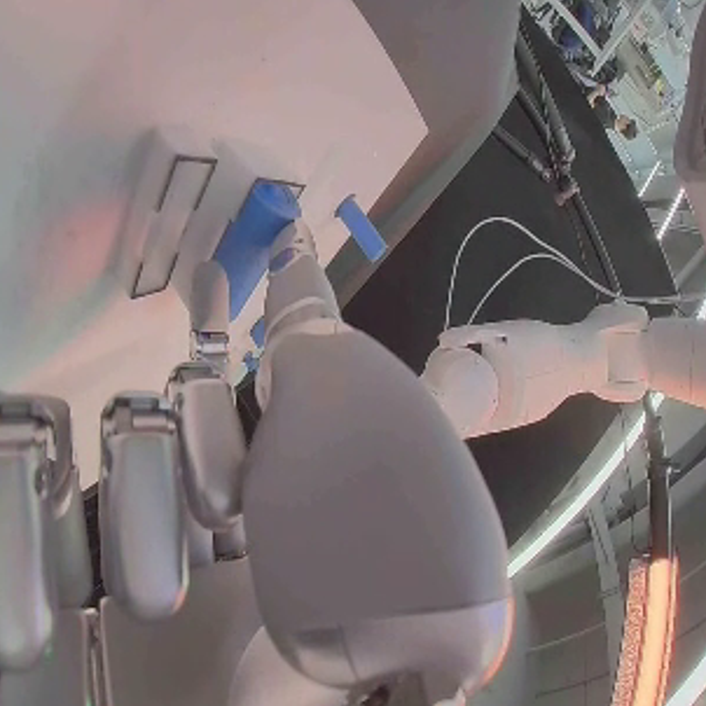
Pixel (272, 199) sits 4 inches from the camera.
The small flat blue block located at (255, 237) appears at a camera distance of 4 inches.
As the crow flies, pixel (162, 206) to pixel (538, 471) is 49 inches.
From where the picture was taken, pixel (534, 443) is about 40 inches away.
